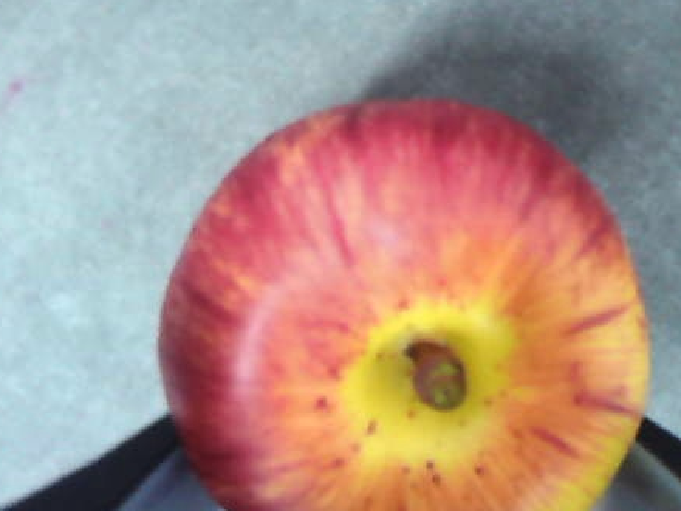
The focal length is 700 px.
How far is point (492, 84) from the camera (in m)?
0.131
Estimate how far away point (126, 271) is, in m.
0.144
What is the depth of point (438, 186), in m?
0.079
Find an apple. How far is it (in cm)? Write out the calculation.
Location: (406, 333)
Opposite edges: (160, 342), (647, 342)
Size in the image = 647 − 160 = 487 px
Physical size ≈ 6.2 cm
Distance = focal length × physical size / size in the image = 700 × 6.2 / 487 = 8.9 cm
